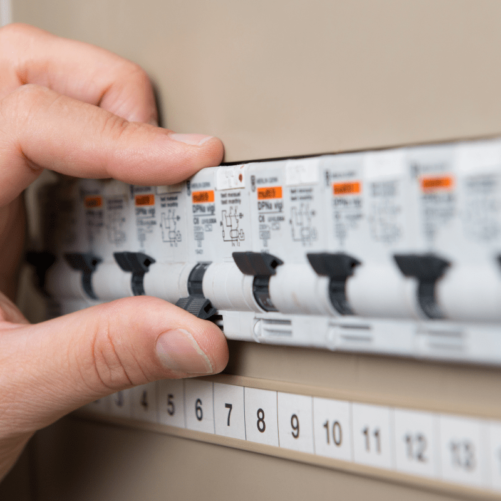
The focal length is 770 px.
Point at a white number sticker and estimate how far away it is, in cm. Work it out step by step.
Location: (416, 442)
Edges: (411, 411), (421, 475)
Apparent size = √((421 − 411)² + (475 − 411)²) = 65 px
Real size ≈ 1.4 cm
Distance = focal length × real size / apparent size = 770 × 1.4 / 65 = 16.6 cm
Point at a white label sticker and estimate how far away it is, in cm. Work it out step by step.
Location: (462, 450)
Edges: (456, 416), (468, 483)
Apparent size = √((468 − 456)² + (483 − 416)²) = 68 px
Real size ≈ 1.4 cm
Distance = focal length × real size / apparent size = 770 × 1.4 / 68 = 15.9 cm
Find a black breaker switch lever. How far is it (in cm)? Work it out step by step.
Location: (424, 278)
Edges: (416, 254), (438, 319)
Apparent size = √((438 − 416)² + (319 − 254)²) = 69 px
Real size ≈ 1.4 cm
Distance = focal length × real size / apparent size = 770 × 1.4 / 69 = 15.6 cm
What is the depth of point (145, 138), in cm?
19.7
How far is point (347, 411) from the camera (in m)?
0.176
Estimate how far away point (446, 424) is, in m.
0.161
